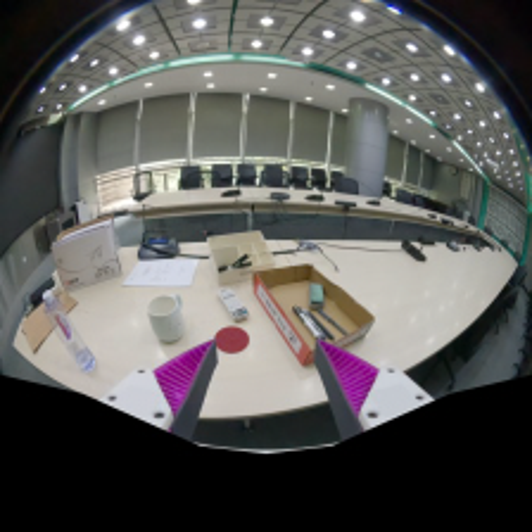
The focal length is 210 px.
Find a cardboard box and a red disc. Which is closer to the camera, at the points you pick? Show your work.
Cardboard box: pixel (226, 250), depth ~ 78.0 cm
Red disc: pixel (229, 338), depth ~ 51.4 cm
Compare the depths: 51.4 < 78.0
Answer: red disc
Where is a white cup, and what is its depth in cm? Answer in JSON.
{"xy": [167, 319], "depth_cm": 43.4}
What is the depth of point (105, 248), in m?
0.62
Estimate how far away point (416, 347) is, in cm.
47.3
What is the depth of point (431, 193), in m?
7.79
